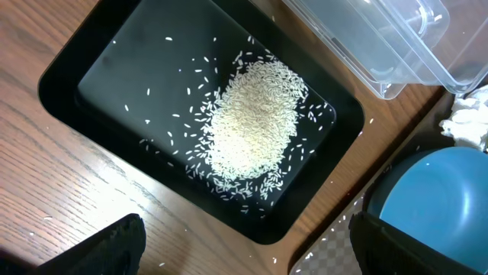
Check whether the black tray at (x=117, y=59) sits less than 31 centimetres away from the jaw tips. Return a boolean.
True

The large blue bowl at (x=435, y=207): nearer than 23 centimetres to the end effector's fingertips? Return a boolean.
False

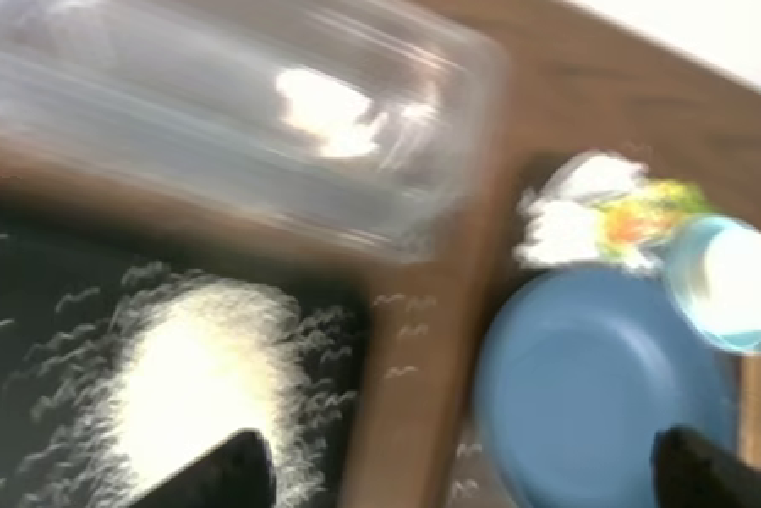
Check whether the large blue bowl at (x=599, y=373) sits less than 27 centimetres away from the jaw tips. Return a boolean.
False

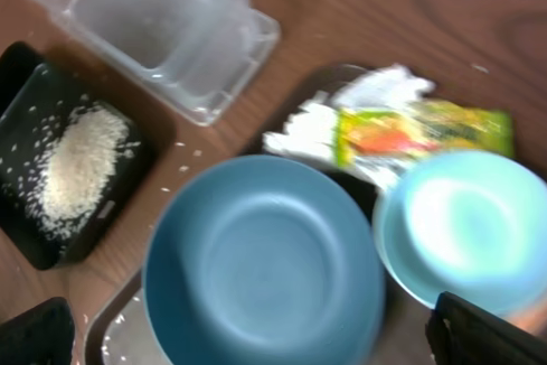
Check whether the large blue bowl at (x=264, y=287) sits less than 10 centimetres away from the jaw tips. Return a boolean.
False

